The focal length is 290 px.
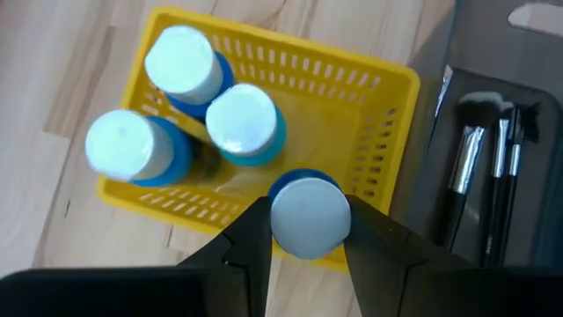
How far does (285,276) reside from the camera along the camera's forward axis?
0.203m

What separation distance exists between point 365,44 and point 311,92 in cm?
5.8

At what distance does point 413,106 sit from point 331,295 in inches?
5.46

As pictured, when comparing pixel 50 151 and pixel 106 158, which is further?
pixel 50 151

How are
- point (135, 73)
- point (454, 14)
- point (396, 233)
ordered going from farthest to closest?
point (135, 73) > point (454, 14) > point (396, 233)

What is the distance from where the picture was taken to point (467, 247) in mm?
198

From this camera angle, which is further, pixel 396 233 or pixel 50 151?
pixel 50 151

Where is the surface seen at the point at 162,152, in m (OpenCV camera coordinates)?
(-0.050, -0.004, 0.117)

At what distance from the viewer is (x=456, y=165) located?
19.6 centimetres

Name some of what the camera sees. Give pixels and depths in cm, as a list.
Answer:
- yellow tray (387, 98): 16.9 cm
- neighbour (242, 124): 10.8 cm
- blue bottle (308, 211): 9.3 cm

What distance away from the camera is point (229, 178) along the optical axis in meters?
0.205

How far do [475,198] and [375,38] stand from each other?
0.448 ft

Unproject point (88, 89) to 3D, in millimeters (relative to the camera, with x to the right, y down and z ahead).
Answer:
(-148, -55, 214)

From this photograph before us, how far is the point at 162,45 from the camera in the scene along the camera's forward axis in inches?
4.29

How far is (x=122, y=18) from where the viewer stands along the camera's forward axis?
21.7 centimetres

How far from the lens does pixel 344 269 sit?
0.145 m

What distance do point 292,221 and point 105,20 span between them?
0.743ft

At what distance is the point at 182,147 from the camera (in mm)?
133
